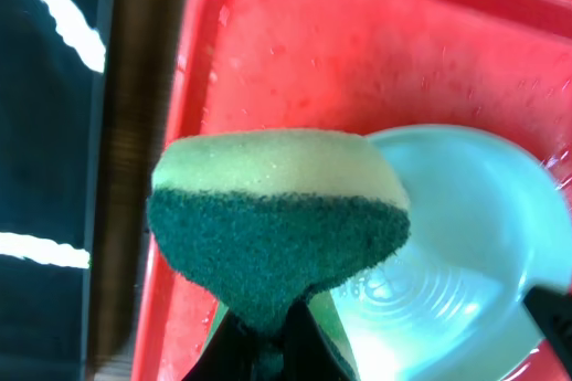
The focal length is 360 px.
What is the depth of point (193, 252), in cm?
7.1
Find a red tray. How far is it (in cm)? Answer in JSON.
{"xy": [362, 59], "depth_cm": 16.6}
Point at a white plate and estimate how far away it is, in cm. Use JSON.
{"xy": [438, 324], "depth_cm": 21.4}
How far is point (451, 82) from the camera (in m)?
0.173
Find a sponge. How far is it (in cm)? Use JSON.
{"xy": [278, 202], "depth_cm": 6.8}
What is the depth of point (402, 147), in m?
0.173
